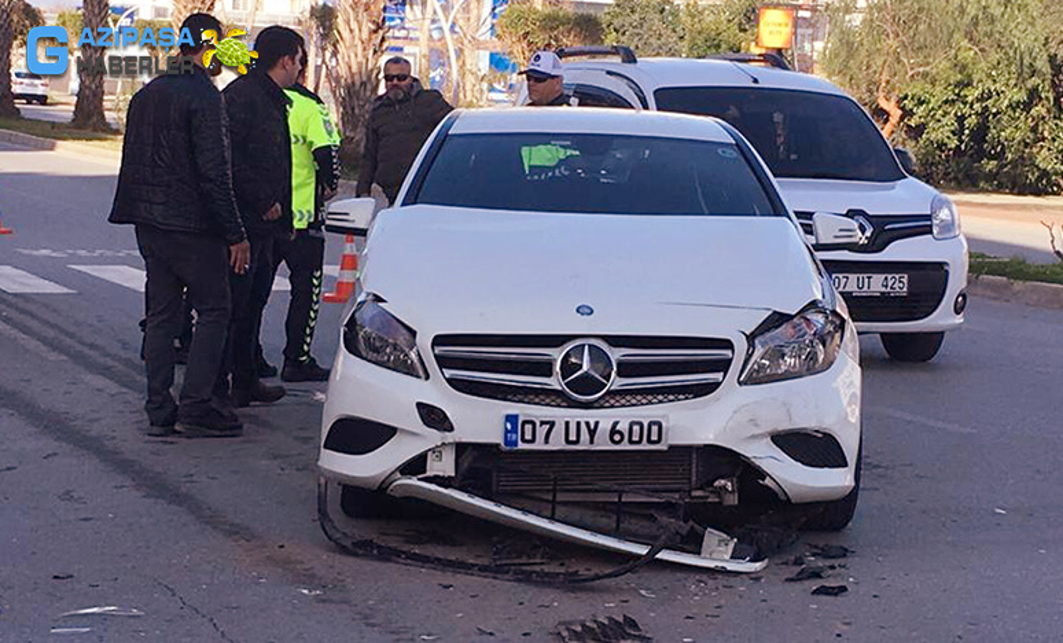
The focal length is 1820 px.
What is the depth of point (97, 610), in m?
5.379
